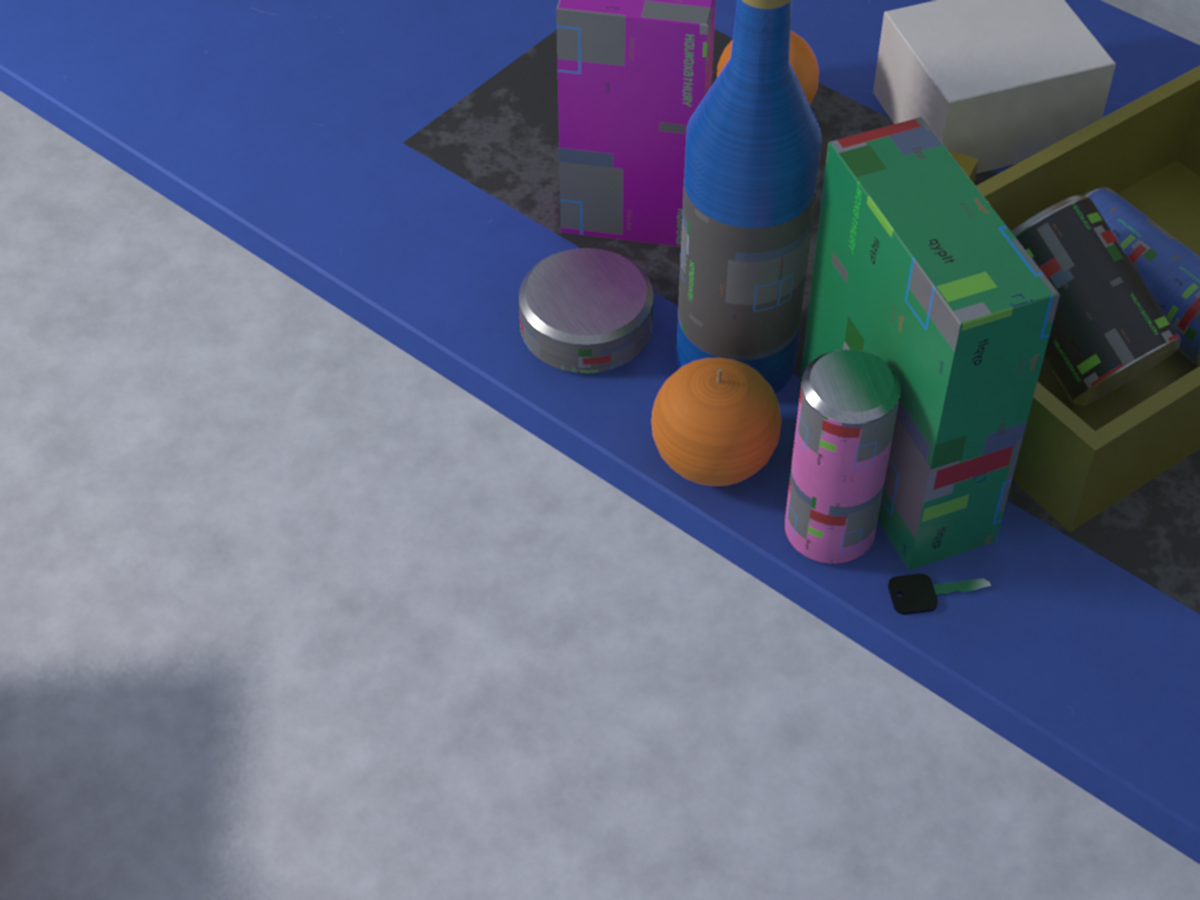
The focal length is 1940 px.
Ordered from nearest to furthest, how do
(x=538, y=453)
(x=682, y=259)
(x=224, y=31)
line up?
(x=682, y=259) < (x=224, y=31) < (x=538, y=453)

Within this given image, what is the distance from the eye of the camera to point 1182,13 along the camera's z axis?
2.844 m

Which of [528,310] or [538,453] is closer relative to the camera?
[528,310]

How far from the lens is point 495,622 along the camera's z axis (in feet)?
7.235

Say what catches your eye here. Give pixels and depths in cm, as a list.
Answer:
- can (586, 310): 121.2 cm

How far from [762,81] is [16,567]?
1.473 m

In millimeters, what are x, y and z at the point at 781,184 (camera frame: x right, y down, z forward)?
(100, -147, 1072)

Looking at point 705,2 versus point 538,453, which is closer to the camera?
point 705,2

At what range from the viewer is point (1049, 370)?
4.012 feet

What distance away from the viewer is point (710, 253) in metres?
1.119

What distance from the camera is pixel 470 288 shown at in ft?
4.178

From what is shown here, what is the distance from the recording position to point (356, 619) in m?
2.208

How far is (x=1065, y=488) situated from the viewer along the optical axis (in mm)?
1128

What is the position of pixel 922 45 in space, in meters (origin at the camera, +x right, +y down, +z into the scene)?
(0.219, -0.275, 1.320)

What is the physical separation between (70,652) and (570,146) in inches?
46.23

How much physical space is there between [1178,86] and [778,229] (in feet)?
1.184

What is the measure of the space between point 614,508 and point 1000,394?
130.3cm

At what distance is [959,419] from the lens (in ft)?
3.376
